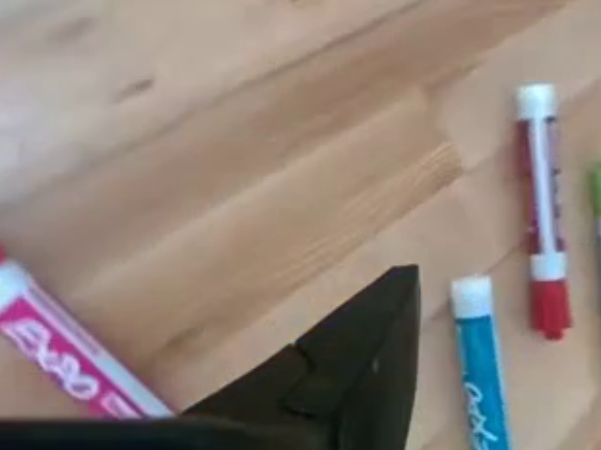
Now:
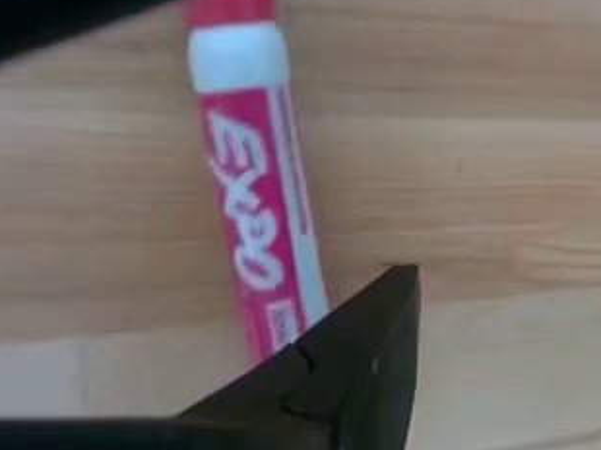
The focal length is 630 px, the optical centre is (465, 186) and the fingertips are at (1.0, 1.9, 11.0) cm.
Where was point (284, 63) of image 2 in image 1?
[24, 275]
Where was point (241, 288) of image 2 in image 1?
[80, 402]
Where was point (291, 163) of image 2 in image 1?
[64, 323]
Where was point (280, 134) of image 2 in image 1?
[46, 312]
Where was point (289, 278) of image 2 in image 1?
[103, 382]
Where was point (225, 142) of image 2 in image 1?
[19, 336]
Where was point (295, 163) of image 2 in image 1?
[67, 321]
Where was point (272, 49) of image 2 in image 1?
[13, 273]
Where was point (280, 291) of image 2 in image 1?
[103, 391]
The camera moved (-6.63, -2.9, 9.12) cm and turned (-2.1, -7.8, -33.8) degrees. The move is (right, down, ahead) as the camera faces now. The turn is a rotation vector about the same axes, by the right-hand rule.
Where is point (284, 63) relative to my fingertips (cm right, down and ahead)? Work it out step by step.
Match in image 1: (24, 275)
Lens distortion: small
With the camera's turn undone = (24, 275) rotated by (2.1, 7.8, 33.8) degrees = (165, 30)
Disparity in x = 165 - 284 = -119 px
Pixels from centre = 165 - 465 = -300 px
Depth = (focal length · move right - pixels from centre · move ahead) / disparity = (630 · (-6.63) - (-300) · 9.12) / (-119) = (-4176.9 - (-2736)) / (-119) = -1440.9 / (-119) = 12.1 cm
Right of the camera = (x - centre x) · depth / focal length = (284 - 465) · 12.1 / 630 = -3.5 cm
Down from the camera = (y - centre y) · depth / focal length = (63 - 186) · 12.1 / 630 = -2.4 cm
From the fingertips = (right, down, depth) - fingertips = (-3.5, -2.4, 12.1) - (1.0, 1.9, 11.0) = (-4.5, -4.3, 1.1) cm
Would the fingertips close on that exact spot? no
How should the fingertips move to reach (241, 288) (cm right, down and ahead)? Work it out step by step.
Match in image 1: (80, 402)
Lens distortion: small
With the camera's turn undone = (80, 402) rotated by (2.1, 7.8, 33.8) degrees = (144, 156)
Disparity in y = 156 - 288 = -132 px
Pixels from centre = 156 - 186 = -30 px
Depth = (focal length · move down - pixels from centre · move ahead) / disparity = (630 · (-2.9) - (-30) · 9.12) / (-132) = (-1827 - (-273.6)) / (-132) = -1553.4 / (-132) = 11.8 cm
Right of the camera = (x - centre x) · depth / focal length = (241 - 465) · 11.8 / 630 = -4.2 cm
Down from the camera = (y - centre y) · depth / focal length = (288 - 186) · 11.8 / 630 = 1.9 cm
From the fingertips = (right, down, depth) - fingertips = (-4.2, 1.9, 11.8) - (1.0, 1.9, 11.0) = (-5.2, 0.0, 0.8) cm
Would the fingertips close on that exact spot? no
